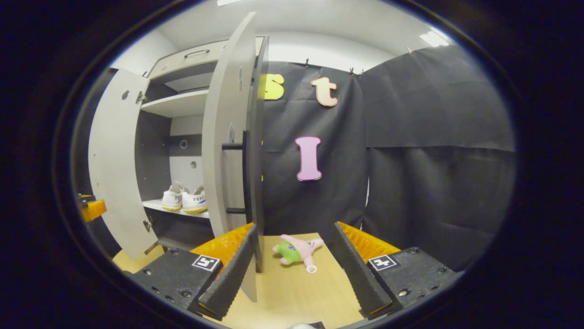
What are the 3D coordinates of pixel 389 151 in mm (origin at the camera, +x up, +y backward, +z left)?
(95, -766, -594)

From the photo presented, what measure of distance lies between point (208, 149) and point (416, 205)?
91.8cm

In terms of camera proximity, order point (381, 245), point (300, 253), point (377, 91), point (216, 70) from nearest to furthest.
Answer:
point (381, 245) → point (216, 70) → point (300, 253) → point (377, 91)

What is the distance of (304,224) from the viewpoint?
0.994 m

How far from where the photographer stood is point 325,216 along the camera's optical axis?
101.0 cm

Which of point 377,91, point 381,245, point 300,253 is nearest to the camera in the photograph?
point 381,245

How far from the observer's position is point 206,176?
144 mm

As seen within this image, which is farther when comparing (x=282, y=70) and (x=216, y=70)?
(x=282, y=70)

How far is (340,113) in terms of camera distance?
0.936 metres

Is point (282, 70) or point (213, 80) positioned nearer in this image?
point (213, 80)

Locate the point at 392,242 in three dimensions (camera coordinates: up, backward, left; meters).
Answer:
(-0.577, -0.695, -0.665)

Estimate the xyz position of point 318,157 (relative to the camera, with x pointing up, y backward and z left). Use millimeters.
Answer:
(54, -963, -171)

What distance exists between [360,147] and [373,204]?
476mm

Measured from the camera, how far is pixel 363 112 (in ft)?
3.081

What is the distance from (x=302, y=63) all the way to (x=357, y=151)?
867 mm

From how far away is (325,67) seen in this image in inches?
36.27

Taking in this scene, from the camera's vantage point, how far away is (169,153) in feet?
1.982

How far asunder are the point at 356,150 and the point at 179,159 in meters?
1.098

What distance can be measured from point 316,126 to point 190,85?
0.817 metres

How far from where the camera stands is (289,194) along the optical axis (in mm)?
958

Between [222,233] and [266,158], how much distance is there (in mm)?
785

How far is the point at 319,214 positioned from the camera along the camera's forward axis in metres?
1.001

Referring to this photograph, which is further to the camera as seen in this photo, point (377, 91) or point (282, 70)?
point (282, 70)
